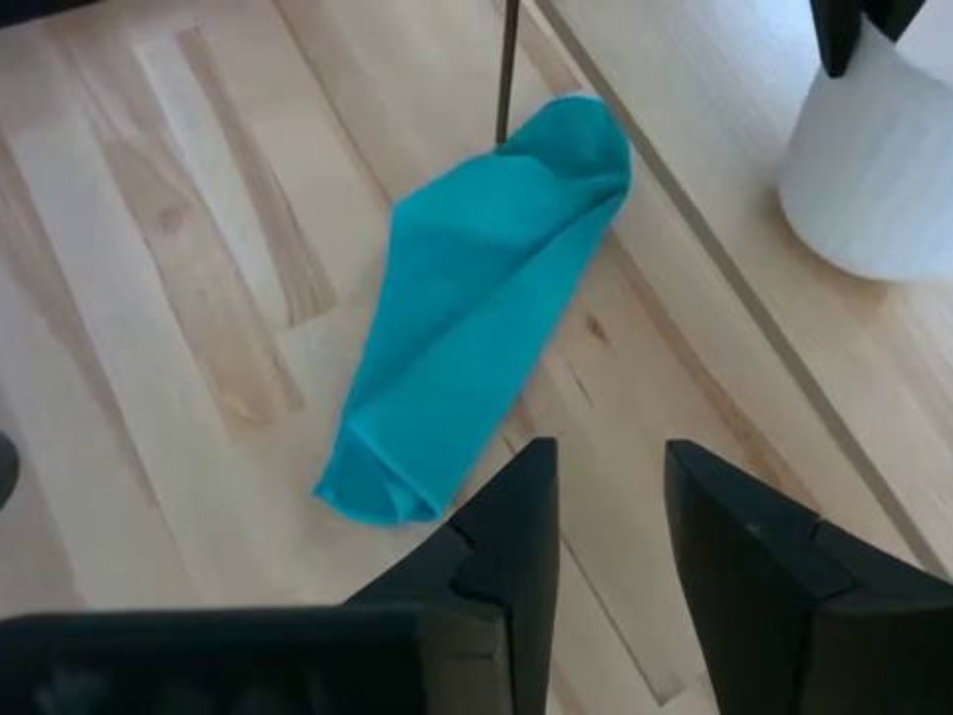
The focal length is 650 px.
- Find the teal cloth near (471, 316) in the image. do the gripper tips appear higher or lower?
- Lower
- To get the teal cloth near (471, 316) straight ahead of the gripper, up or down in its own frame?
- Down
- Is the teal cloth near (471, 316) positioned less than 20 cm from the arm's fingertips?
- Nope
